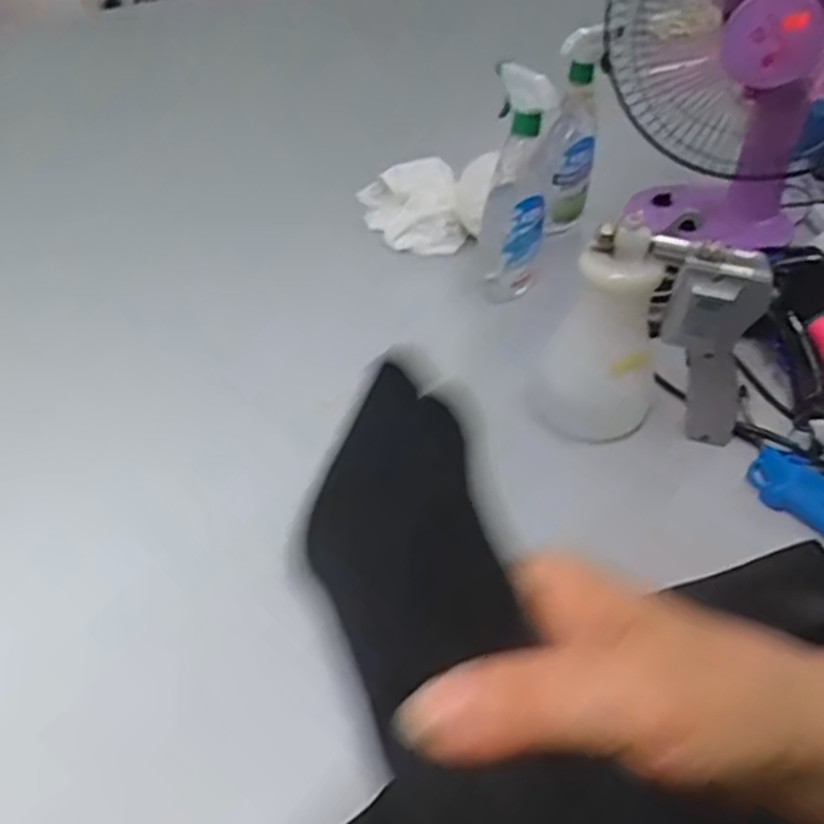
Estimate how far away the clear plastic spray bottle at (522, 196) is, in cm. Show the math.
Edges: (529, 68), (504, 301)
True size ~ 25.6 cm
Apparent size = sqrt((529 - 504)**2 + (301 - 68)**2) = 234 px
Focal length ~ 800 px
Depth = focal length * true size / apparent size = 800 * 25.6 / 234 = 87.5 cm
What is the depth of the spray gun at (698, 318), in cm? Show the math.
Edges: (641, 225), (577, 441)
True size ~ 20.6 cm
Apparent size = sqrt((641 - 577)**2 + (441 - 225)**2) = 225 px
Depth = focal length * true size / apparent size = 800 * 20.6 / 225 = 73.2 cm
